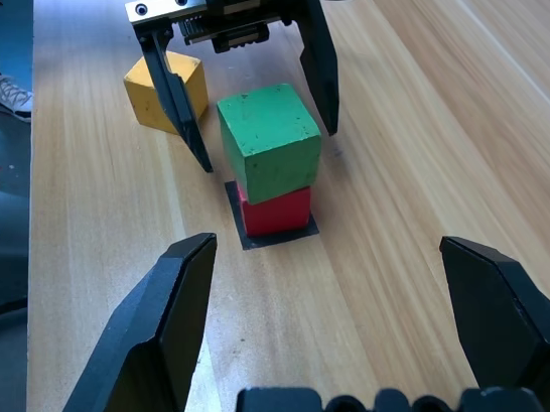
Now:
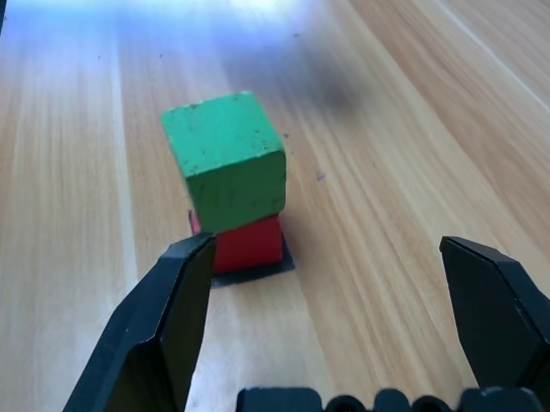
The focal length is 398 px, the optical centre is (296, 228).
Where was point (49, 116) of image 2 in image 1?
[91, 93]
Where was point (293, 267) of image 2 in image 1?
[317, 231]
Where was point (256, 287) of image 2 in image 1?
[287, 247]
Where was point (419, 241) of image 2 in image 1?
[423, 210]
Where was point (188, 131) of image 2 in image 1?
[242, 118]
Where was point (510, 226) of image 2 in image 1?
[500, 197]
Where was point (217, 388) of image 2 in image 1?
[260, 327]
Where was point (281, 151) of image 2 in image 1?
[318, 136]
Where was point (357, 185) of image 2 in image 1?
[370, 160]
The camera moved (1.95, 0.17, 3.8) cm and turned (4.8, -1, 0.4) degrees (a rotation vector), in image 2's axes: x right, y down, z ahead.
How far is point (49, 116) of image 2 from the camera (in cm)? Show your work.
Same point in image 1: (91, 93)
Lens distortion: small
Corrected for the turn = (91, 93) rotated by (-4.8, 1, -0.4) degrees = (104, 132)
Shift in x = 104 - 49 = 55 px
Pixels from centre = 104 - 296 = -192 px
Depth = (focal length * move right - pixels from centre * move ahead) / shift = (398 * 1.95 - (-192) * 3.8) / 55 = (776.1 - (-729.6)) / 55 = 1505.7 / 55 = 27.4 cm
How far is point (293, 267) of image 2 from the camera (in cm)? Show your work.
Same point in image 1: (317, 231)
Lens distortion: small
Corrected for the turn = (317, 231) rotated by (-4.8, 1, -0.4) degrees = (324, 264)
Shift in x = 324 - 293 = 31 px
Pixels from centre = 324 - 296 = 28 px
Depth = (focal length * move right - pixels from centre * move ahead) / shift = (398 * 1.95 - 28 * 3.8) / 31 = (776.1 - 106.4) / 31 = 669.7 / 31 = 21.6 cm
